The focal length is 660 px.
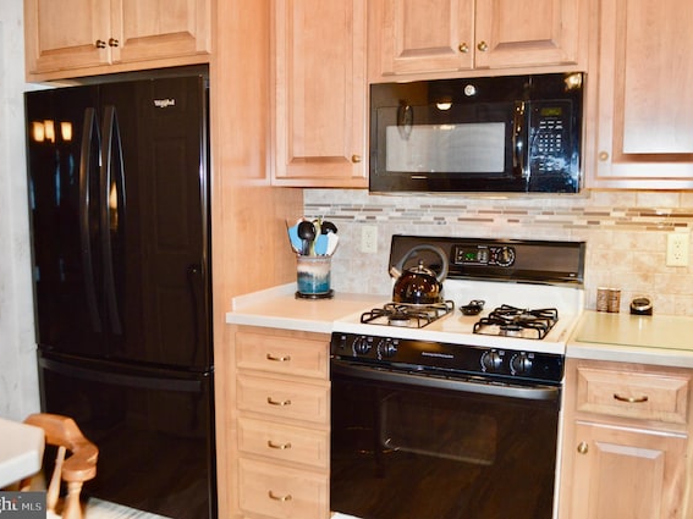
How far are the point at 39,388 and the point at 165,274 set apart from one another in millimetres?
855

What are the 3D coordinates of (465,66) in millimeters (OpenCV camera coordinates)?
(398, -648, 2217)

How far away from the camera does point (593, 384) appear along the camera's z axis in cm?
188

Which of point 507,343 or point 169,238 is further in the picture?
point 169,238

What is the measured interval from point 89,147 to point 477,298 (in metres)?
1.55

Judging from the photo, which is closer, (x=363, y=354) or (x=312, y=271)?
(x=363, y=354)

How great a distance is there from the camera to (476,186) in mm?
2201

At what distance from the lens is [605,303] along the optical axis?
7.83 ft

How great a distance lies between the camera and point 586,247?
7.93ft

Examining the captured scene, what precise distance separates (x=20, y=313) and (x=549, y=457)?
2.08m

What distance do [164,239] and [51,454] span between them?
1.05 metres

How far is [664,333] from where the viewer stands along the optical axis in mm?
2029

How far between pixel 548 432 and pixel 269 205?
1332mm

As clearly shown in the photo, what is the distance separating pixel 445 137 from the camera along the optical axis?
7.36 feet

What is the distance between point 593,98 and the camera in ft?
6.81

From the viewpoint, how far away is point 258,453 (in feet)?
7.78

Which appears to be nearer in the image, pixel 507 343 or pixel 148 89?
pixel 507 343

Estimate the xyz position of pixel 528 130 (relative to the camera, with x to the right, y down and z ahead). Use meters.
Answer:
(0.58, -0.41, 2.11)

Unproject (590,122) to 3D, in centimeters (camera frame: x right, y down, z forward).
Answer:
(77, -43, 208)

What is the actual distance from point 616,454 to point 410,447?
60 cm

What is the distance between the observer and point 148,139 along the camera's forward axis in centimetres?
234
